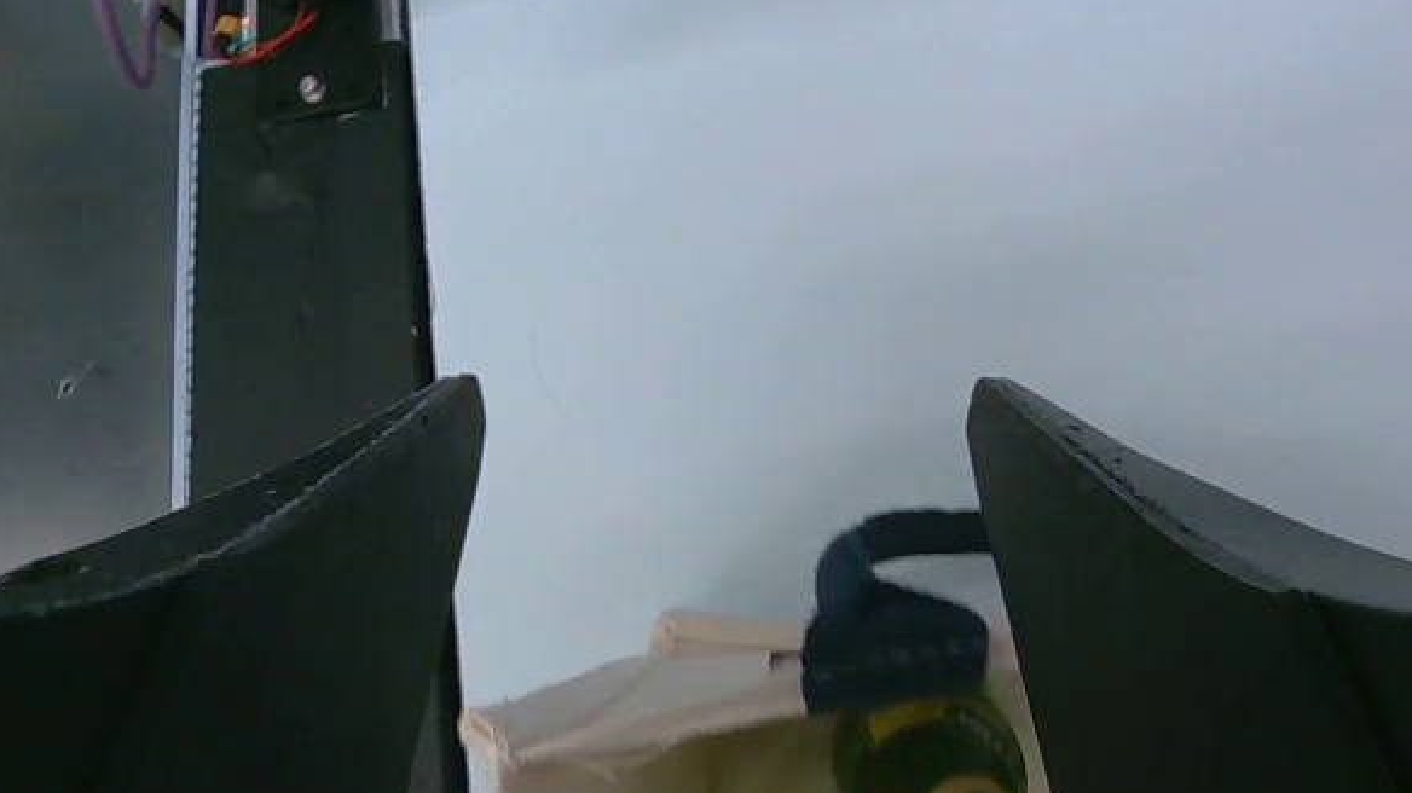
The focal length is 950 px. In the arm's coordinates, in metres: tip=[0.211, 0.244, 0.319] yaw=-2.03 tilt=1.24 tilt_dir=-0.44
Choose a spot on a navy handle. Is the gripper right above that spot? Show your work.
Navy handle: pixel (878, 610)
Going straight down, the gripper lands at: (766, 554)
Error right in the picture ~ 0.028 m
Error up in the picture ~ -0.031 m
Picture right, in the arm's axes = (cos(yaw), sin(yaw)) = (cos(-2.03), sin(-2.03)) = (-0.443, -0.896)
Picture up, in the arm's axes = (-sin(yaw), cos(yaw)) = (0.896, -0.443)
Move = error right * picture right + error up * picture up = 0.028 * (-0.443, -0.896) + (-0.031) * (0.896, -0.443) = (-0.040, -0.011) m
New position = tip + move = (0.211, 0.244) + (-0.040, -0.011) = (0.171, 0.233) m
Distance to move = sqrt((-0.040)**2 + (-0.011)**2) = 0.041 m
Lined up (within 0.02 m)? 0.041 >= 0.02, so no
